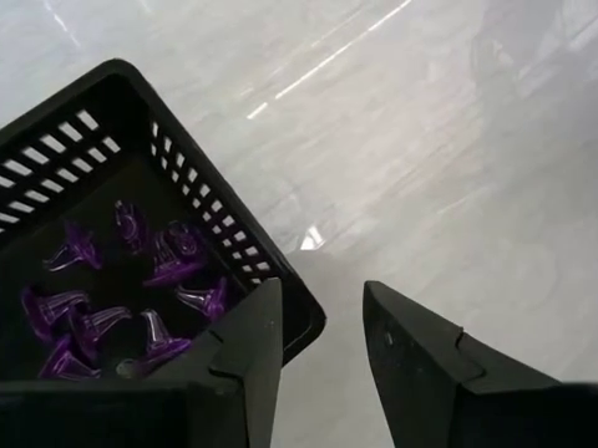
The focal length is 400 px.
Can you tell how far the black basket seen at (197, 187) is from the camera? A rough figure will do. Spell it out.
Answer:
six inches
From this vantage point, how far off is the surface at (24, 174)? A rough figure will do. Spell it out.
Answer:
five inches
What depth would a depth sensor at the camera report for the surface at (462, 321)? A rough figure will do. Spell it out.
Answer:
eight inches
